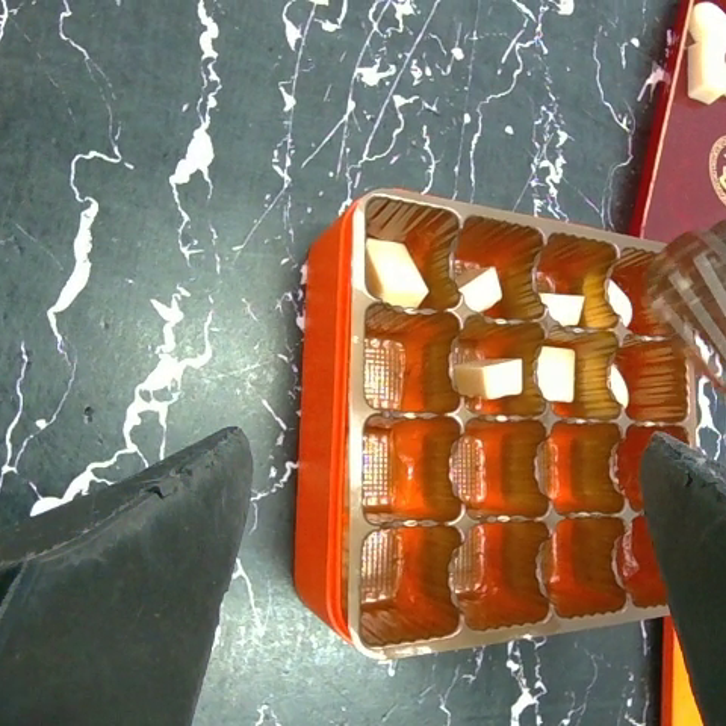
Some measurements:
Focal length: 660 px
width of the orange compartmented box @ (511, 507) ... 18.7 centimeters
